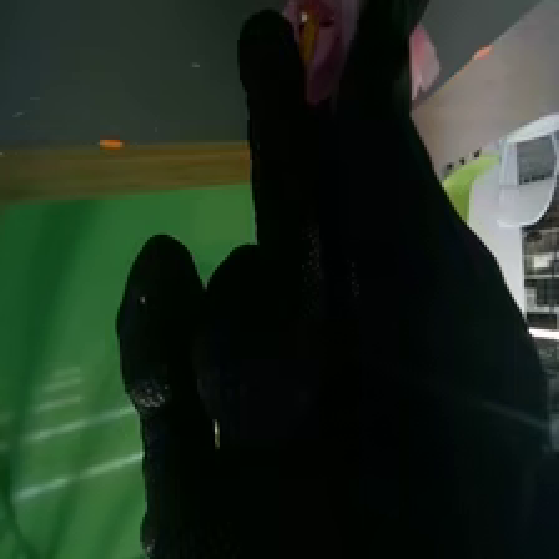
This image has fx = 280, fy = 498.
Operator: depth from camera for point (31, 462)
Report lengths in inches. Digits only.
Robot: 15.0
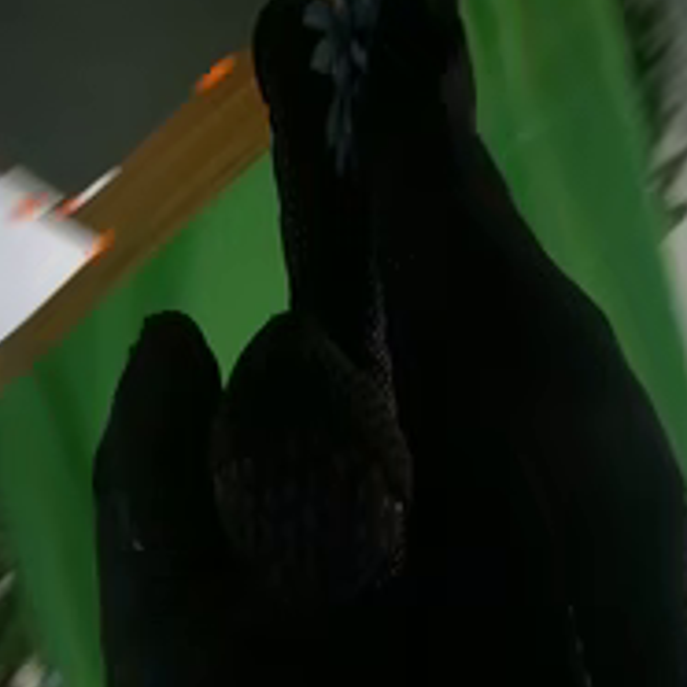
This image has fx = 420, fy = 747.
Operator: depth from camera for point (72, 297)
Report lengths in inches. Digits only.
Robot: 14.3
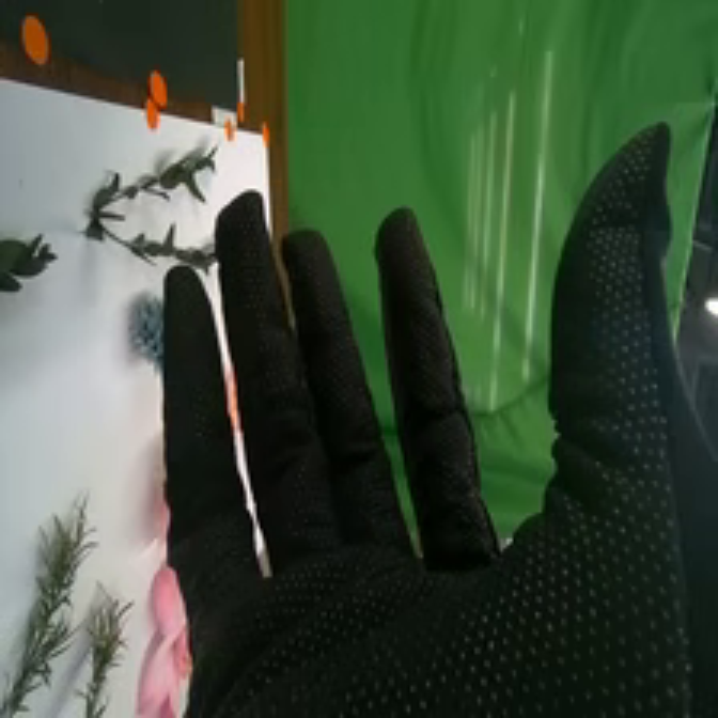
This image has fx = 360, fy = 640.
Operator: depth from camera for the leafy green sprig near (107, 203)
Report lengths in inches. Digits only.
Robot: 9.4
